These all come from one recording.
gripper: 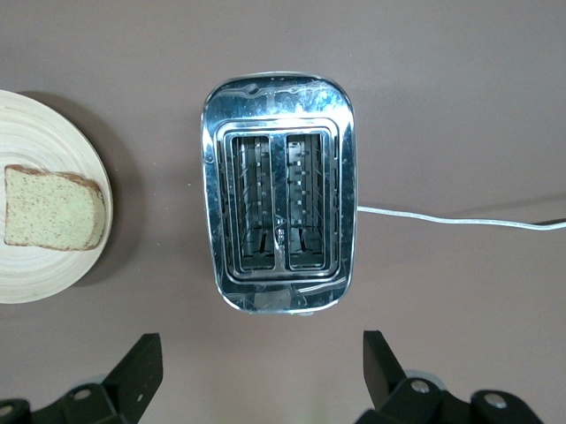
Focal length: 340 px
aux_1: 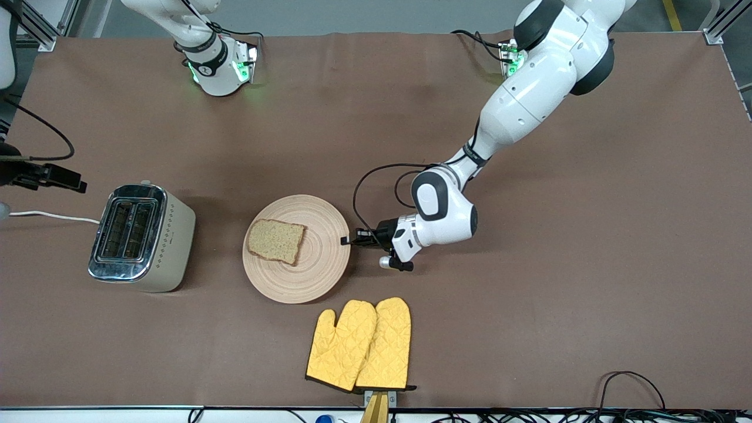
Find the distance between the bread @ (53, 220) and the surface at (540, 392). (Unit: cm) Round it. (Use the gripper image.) 88 cm
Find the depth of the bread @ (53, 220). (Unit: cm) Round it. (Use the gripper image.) 50 cm
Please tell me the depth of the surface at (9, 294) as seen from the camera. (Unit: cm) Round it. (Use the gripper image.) 53 cm
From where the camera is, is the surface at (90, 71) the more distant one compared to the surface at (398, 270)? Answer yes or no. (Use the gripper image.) no
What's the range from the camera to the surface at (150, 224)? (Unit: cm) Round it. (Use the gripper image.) 53 cm
